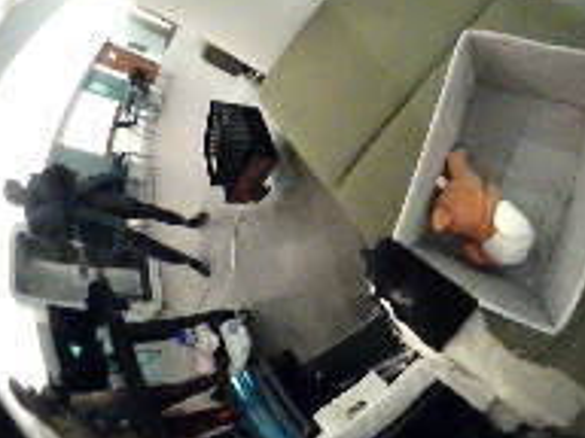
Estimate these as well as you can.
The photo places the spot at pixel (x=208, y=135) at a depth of 118.8cm.
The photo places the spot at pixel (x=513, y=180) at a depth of 25.5cm.
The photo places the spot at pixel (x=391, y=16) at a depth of 41.8cm.
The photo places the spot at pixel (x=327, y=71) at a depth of 57.4cm.
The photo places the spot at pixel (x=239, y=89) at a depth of 191.2cm.
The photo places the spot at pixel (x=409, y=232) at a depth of 29.9cm.
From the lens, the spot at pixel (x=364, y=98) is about 48.7cm away.
